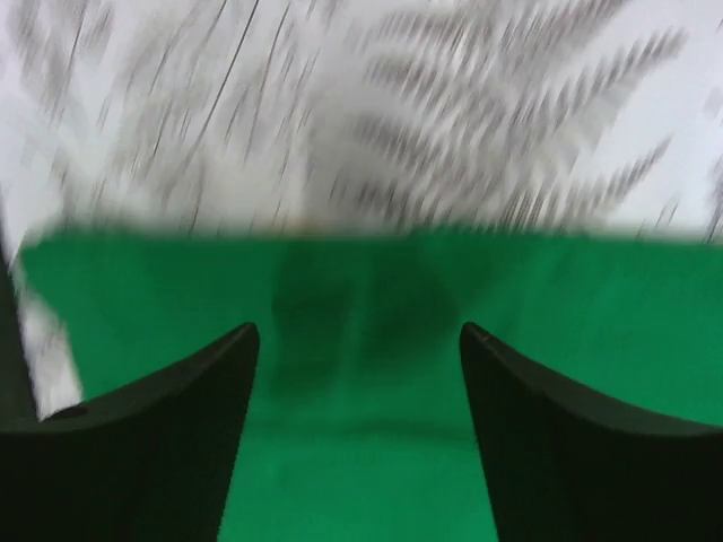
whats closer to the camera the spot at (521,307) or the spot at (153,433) The spot at (153,433)
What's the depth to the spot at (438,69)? Approx. 136 millimeters
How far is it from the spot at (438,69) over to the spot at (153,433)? Approx. 124 millimeters
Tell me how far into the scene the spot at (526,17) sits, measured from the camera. Approx. 129 millimeters
